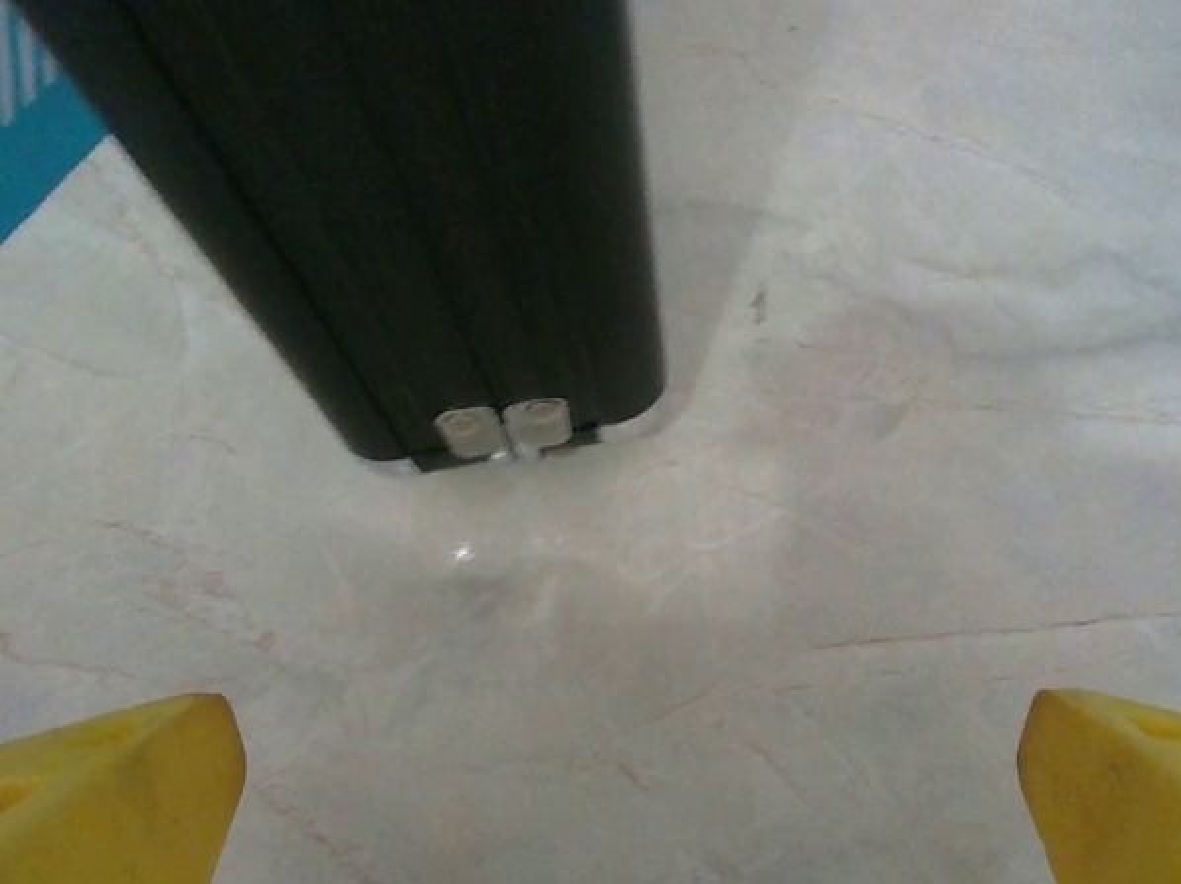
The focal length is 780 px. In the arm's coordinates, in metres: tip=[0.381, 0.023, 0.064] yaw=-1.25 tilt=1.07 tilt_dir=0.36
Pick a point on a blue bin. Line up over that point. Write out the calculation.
Blue bin: at (50, 127)
Where the gripper would land: (648, 809)
Gap right in the image ≈ -0.230 m
Gap up in the image ≈ 0.256 m
Image right, in the arm's axes = (cos(yaw), sin(yaw)) = (cos(-1.25), sin(-1.25)) = (0.315, -0.949)
Image up, in the arm's axes = (-sin(yaw), cos(yaw)) = (0.949, 0.315)
Move = gap right × image right + gap up × image up = -0.230 × (0.315, -0.949) + 0.256 × (0.949, 0.315) = (0.170, 0.299) m
Goal = tip + move = (0.381, 0.023) + (0.170, 0.299) = (0.551, 0.322) m
Length of the move = √(0.170² + 0.299²) = 0.344 m
Lined up before moving (within 0.02 m)? 0.344 ≥ 0.02, so no
